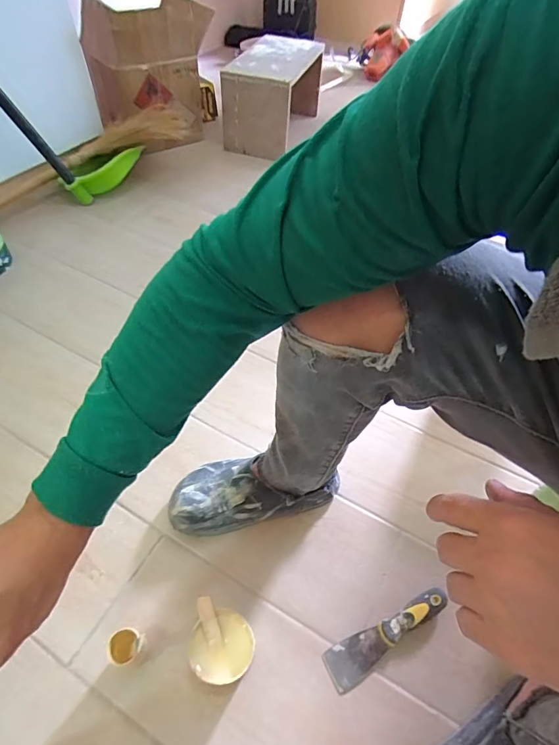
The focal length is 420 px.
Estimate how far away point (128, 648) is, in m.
0.522
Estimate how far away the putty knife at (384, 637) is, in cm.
58.2
